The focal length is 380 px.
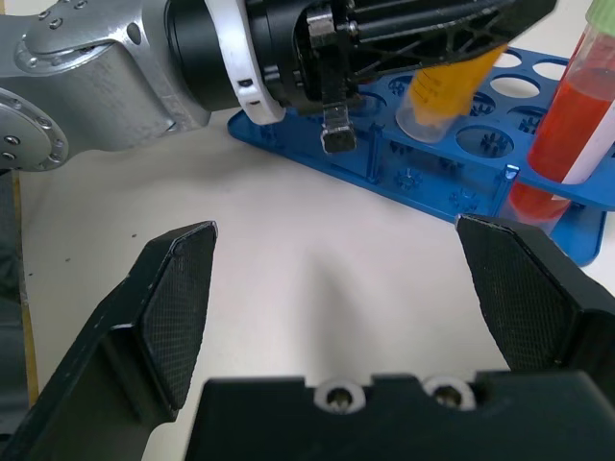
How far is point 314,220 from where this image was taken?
8.68 inches

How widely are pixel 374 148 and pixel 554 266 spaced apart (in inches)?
6.01

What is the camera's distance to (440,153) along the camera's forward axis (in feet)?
0.631

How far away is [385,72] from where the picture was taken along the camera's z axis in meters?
0.139

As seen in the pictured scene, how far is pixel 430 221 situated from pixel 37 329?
0.698 feet

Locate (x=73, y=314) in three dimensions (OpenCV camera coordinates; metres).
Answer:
(-0.113, 0.042, 0.186)

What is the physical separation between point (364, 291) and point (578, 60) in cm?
12.9

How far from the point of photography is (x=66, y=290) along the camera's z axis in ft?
0.641

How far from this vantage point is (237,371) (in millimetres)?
164

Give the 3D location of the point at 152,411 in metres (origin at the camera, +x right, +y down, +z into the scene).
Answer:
(-0.027, 0.033, 0.068)

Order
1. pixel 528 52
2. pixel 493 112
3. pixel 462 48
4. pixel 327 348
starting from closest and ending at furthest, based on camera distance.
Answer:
1. pixel 462 48
2. pixel 327 348
3. pixel 493 112
4. pixel 528 52

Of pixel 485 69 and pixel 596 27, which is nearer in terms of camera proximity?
pixel 596 27

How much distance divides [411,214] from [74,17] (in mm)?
184

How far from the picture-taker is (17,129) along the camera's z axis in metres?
0.153

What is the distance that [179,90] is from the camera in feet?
0.490

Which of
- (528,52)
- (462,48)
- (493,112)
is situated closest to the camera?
(462,48)

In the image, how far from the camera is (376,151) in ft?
0.701

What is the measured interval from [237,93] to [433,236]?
0.432 feet

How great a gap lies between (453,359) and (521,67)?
196mm

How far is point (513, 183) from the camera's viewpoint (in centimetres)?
18.9

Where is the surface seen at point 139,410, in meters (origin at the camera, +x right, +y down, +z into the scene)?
(-0.028, 0.031, 0.066)

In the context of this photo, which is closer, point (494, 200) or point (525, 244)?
point (525, 244)

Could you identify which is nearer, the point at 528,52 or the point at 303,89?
the point at 303,89
